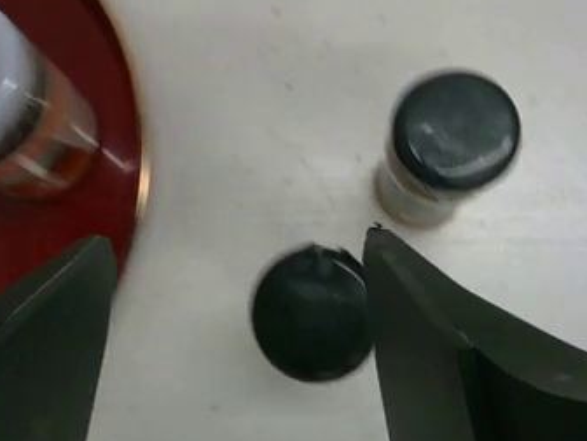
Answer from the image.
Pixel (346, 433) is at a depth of 309 millimeters.
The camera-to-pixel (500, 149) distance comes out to 218 millimeters.
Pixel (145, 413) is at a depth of 314 millimeters.
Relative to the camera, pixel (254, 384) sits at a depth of 314 millimeters.
